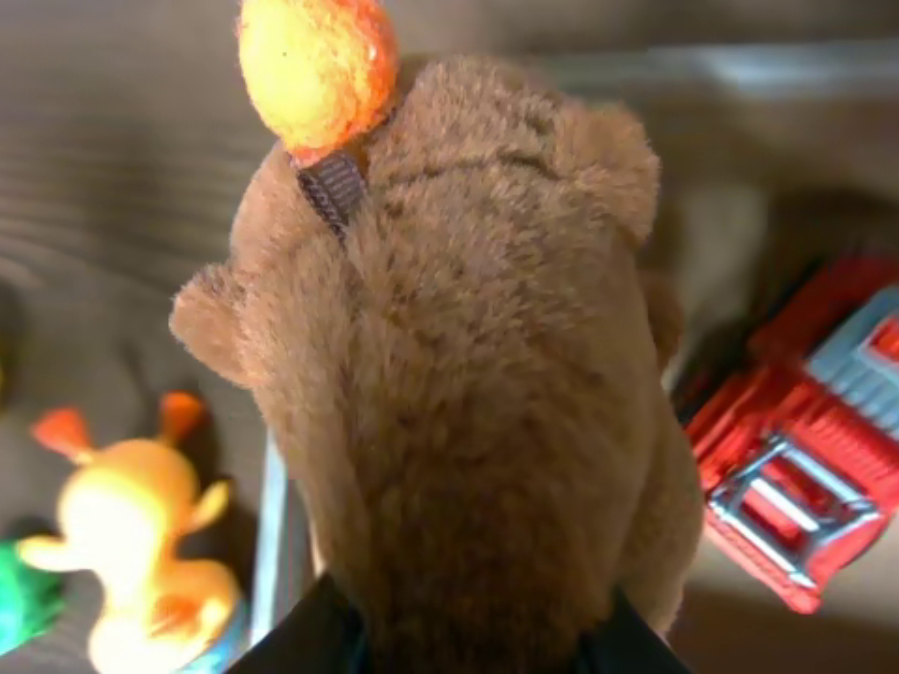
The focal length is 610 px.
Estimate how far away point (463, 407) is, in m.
0.071
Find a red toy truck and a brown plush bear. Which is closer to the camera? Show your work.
Red toy truck: at (851, 440), depth: about 13.5 cm
Brown plush bear: at (469, 377), depth: about 7.2 cm
Comparison: 7.2 < 13.5
Closer: brown plush bear
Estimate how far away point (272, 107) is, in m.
0.084
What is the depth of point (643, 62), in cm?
21.6
